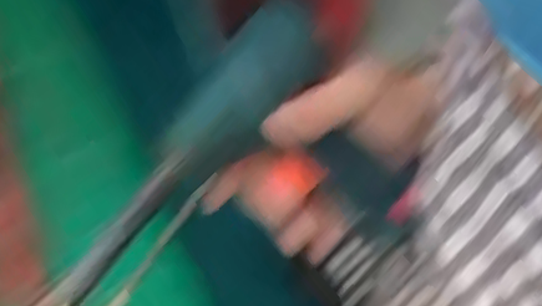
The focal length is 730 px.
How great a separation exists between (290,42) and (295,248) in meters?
0.097

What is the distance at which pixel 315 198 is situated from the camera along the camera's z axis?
14.10 inches

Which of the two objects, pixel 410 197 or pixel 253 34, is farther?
pixel 410 197

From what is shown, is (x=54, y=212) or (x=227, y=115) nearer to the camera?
(x=227, y=115)

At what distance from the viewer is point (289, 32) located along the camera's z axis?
13.22 inches

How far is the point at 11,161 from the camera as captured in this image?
445 mm

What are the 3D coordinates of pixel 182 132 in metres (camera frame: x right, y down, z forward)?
(-0.039, -0.009, 0.317)

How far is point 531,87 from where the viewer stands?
0.918ft

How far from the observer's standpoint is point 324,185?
0.364 m

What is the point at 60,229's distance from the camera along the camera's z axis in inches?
16.30

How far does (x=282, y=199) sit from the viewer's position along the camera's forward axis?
1.163 ft

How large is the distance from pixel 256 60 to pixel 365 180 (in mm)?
93

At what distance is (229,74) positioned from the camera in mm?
325

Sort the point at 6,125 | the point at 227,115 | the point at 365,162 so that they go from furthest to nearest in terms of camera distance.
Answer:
1. the point at 6,125
2. the point at 365,162
3. the point at 227,115

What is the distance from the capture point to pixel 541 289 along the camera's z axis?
0.913ft

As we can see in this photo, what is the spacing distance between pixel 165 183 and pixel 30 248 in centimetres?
13.0

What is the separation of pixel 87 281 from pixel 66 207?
133 mm

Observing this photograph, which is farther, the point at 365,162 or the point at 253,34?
the point at 365,162

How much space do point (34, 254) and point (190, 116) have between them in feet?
0.471

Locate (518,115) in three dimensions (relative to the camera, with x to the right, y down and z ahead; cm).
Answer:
(9.4, -1.4, 28.2)

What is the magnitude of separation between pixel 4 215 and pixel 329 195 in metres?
0.190

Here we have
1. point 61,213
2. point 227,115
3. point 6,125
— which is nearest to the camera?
point 227,115

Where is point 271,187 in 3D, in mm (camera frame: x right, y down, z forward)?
(0, 16, 350)
